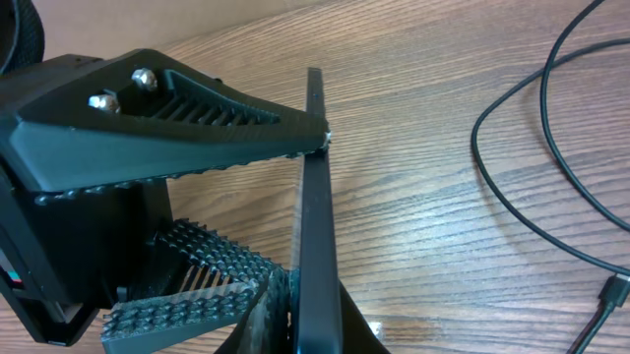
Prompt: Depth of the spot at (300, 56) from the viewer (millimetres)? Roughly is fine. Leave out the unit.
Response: 401

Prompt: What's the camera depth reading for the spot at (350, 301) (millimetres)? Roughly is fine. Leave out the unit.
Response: 76

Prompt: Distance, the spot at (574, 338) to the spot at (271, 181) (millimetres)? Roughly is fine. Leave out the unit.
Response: 288

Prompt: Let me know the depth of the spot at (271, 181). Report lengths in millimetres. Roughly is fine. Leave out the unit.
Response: 351

